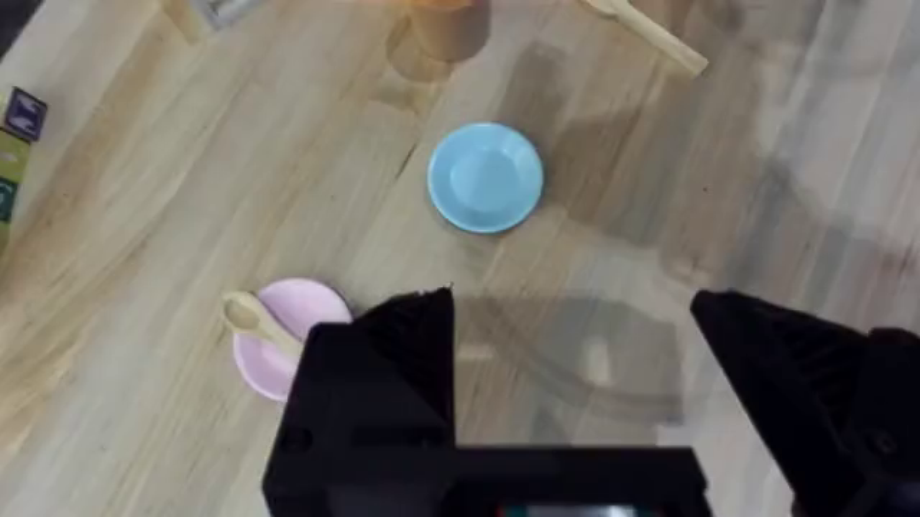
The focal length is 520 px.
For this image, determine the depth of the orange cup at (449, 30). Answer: 35.7 centimeters
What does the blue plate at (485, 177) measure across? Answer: 7.8 centimeters
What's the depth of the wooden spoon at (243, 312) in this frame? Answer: 33.9 centimeters
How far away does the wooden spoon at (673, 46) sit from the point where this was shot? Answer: 38.4 centimeters
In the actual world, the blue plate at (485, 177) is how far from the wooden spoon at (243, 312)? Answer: 18.5 centimeters
